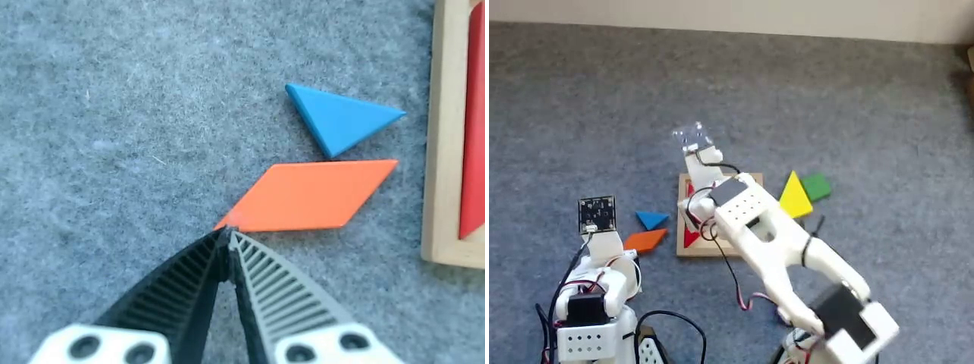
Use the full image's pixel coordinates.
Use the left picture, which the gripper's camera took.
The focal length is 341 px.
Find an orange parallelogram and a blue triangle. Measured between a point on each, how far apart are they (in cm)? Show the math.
Orange parallelogram: pixel (310, 196), depth ~ 12.7 cm
Blue triangle: pixel (341, 118), depth ~ 13.0 cm
Gap in the image plane ~ 3.2 cm
Depth gap = 13.0 - 12.7 = 0.3 cm
Total distance = sqrt(gap in the image plane**2 + depth gap**2) = sqrt(3.2**2 + 0.3**2) = 3.2 cm
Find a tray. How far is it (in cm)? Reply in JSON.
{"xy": [443, 113], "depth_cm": 13.1}
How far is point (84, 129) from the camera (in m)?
0.139
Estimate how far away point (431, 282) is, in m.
0.133
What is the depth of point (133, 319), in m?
0.083
